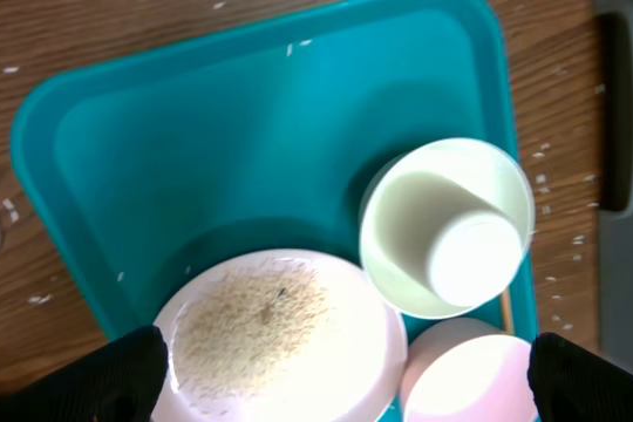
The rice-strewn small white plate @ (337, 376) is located 22.6 centimetres from the end effector's fingertips.
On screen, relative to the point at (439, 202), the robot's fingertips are lower.
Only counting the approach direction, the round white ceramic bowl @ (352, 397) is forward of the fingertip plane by 13.8 centimetres.
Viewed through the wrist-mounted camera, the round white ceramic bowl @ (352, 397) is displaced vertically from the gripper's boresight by 19.7 centimetres down.
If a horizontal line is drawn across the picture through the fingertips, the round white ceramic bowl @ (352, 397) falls below it.
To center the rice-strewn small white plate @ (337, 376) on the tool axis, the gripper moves 1.0 centimetres left and 17.6 centimetres down.
